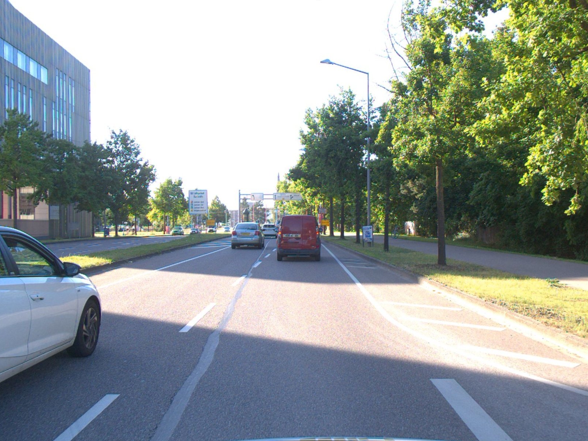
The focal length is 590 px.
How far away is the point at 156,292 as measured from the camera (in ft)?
42.7

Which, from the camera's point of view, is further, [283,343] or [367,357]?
[283,343]

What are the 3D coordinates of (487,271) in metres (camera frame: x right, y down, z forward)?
(5.66, 1.42, 17.16)

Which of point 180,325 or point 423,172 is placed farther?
point 423,172

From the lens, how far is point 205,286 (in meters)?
14.3

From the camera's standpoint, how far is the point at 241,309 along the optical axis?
10650 mm

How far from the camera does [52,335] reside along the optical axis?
575cm

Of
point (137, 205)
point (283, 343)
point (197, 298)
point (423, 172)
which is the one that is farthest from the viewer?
point (137, 205)

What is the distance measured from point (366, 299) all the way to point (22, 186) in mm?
42140

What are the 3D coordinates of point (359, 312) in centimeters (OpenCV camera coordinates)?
(113, 152, 1024)

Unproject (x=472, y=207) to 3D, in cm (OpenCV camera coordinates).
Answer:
(1061, -75, 3498)

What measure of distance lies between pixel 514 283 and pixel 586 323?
19.4ft

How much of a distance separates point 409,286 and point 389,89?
7.13m

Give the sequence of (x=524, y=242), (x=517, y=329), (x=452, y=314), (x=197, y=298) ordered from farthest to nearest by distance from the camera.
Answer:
1. (x=524, y=242)
2. (x=197, y=298)
3. (x=452, y=314)
4. (x=517, y=329)

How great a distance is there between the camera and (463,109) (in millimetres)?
17045

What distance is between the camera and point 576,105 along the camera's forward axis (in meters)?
10.1

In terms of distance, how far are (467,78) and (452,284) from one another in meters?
5.72

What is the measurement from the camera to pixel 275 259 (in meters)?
24.8

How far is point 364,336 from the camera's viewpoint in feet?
26.7

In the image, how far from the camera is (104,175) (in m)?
67.2

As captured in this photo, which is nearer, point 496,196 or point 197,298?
point 197,298

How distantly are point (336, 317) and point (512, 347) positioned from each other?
10.4ft

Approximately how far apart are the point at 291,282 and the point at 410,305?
482 centimetres
